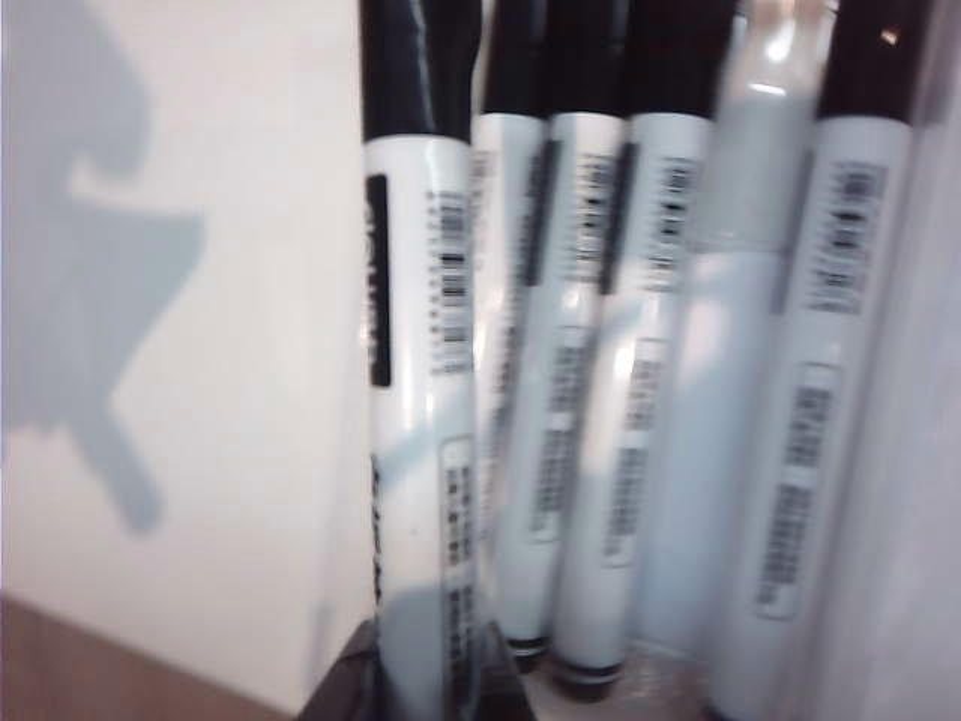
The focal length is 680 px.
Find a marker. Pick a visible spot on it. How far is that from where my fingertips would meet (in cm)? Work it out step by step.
Where the fingertips would meet: at (425, 624), depth ≈ 9.6 cm
Marker: at (418, 44), depth ≈ 8.6 cm
Ahead = object depth - fingertip depth = 8.6 - 9.6 = -1.0 cm
Right of the fingertips ≈ 0.0 cm
Down from the fingertips ≈ -7.7 cm
Distance = sqrt(ahead^2 + right^2 + down^2) = sqrt((-1.0)^2 + 0.0^2 + (-7.7)^2) = 7.8 cm
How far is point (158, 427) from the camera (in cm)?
20.3
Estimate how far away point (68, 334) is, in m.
0.22
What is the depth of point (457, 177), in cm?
8.9
